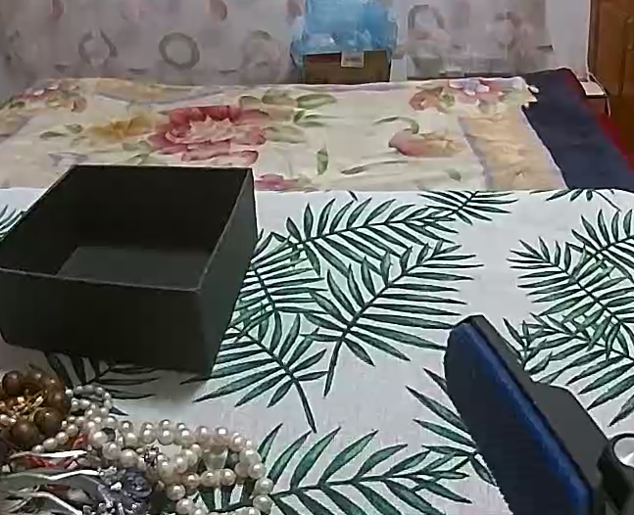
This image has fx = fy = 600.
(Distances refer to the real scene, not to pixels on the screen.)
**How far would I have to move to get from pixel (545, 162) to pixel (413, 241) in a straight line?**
Around 84.1 cm

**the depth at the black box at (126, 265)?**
Around 38.5 cm

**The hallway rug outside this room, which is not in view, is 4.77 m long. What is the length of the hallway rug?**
The hallway rug is 4.77 m long.

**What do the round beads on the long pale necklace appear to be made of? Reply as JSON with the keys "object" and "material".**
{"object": "bead necklace", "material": "pearl or imitation pearl"}

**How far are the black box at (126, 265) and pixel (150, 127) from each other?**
Around 102.5 cm

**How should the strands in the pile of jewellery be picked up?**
Lift one strand at a time, slowly and gently, so that it doesn't snag on the others or break.

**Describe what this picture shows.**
An open black box and a pile of beaded jewellery sit on a white, leaf-patterned surface, with part of a blue-padded gripper at the right and a floral-covered bed behind.

